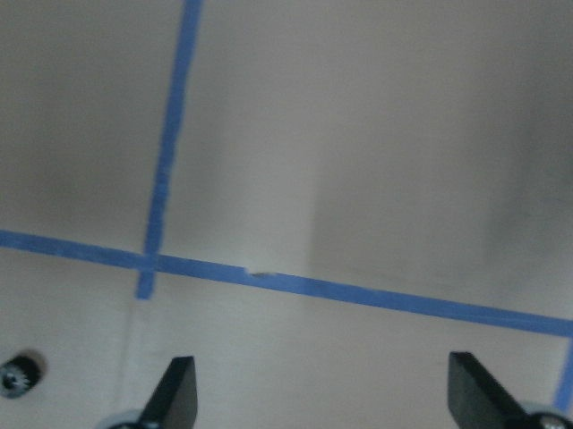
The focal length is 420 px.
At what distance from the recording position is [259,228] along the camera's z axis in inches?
9.19

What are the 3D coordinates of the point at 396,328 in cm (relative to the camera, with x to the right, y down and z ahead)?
(6.2, 6.4, 23.7)

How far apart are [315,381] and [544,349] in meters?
0.132

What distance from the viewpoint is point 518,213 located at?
0.751 ft

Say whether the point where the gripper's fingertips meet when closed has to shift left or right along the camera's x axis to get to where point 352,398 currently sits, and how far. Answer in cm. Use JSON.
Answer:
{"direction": "right", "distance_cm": 2.6}

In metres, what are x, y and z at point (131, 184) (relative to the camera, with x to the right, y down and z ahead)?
(-0.087, -0.018, 0.233)

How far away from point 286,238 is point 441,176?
0.092 m

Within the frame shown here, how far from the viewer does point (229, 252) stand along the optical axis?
235mm

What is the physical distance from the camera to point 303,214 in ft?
0.761

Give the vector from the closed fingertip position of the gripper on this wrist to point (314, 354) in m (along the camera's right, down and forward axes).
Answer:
(0.004, 0.022, 0.079)

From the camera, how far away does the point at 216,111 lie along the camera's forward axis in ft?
0.748

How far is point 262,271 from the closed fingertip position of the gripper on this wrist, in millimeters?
84

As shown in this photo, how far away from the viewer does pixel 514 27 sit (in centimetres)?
22.0

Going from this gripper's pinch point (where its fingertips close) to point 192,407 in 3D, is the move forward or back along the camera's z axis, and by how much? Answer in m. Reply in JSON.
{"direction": "back", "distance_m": 0.036}

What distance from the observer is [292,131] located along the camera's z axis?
0.228m

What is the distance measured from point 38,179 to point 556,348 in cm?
31.0

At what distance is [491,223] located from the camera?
0.754 ft

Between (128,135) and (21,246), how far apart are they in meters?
0.090

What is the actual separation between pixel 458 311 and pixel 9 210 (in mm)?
262

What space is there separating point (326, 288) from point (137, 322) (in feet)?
0.363

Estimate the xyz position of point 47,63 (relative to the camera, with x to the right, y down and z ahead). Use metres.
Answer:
(-0.132, -0.085, 0.228)

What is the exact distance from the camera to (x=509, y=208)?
229mm
